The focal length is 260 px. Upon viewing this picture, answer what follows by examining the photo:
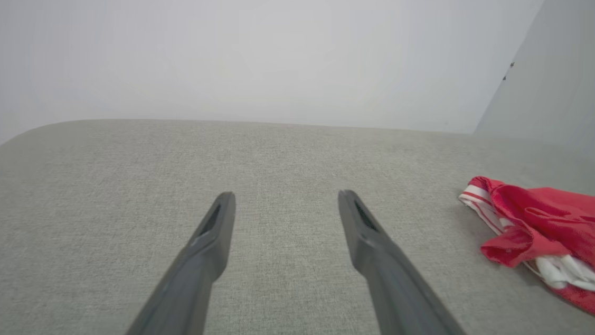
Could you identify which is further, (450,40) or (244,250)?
(450,40)

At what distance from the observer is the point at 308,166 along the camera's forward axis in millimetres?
330

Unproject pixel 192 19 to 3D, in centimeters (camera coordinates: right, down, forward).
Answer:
(-20.5, -29.0, 48.9)

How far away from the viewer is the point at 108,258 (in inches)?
7.83

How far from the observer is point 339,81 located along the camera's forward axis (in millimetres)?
619

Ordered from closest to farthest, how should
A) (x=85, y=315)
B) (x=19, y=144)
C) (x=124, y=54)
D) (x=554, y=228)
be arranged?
(x=85, y=315) → (x=554, y=228) → (x=19, y=144) → (x=124, y=54)

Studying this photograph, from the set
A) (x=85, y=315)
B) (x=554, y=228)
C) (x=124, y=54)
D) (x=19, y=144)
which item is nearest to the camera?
(x=85, y=315)

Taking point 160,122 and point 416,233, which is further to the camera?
point 160,122

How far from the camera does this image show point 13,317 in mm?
157

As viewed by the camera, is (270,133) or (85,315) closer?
(85,315)

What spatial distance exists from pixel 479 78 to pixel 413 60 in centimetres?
21.3

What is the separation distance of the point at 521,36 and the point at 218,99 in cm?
77.2

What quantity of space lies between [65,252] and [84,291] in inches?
1.84

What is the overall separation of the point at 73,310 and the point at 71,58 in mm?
543

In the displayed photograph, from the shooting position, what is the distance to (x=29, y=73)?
48.4cm

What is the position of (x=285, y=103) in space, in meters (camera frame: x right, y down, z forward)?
(-0.029, -0.155, 0.626)

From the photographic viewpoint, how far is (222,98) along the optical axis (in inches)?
23.23

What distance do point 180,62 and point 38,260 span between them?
452 mm

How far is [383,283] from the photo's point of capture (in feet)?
0.225

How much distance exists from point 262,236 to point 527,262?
24.2 centimetres

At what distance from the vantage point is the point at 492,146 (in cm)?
45.9

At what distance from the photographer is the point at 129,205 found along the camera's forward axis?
246 millimetres

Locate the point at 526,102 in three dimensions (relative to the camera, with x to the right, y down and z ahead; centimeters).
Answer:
(59.5, -16.9, 66.6)
